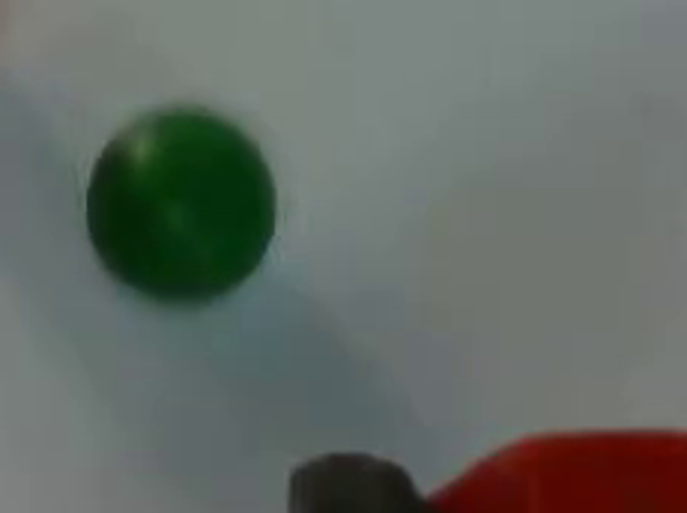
Prompt: Check whether the width of the green ball is under 30 millimetres.
Response: No.

Prompt: How far off is the green ball from whoever took this picture? Give it in millimetres.
Response: Roughly 402 millimetres from the viewpoint.

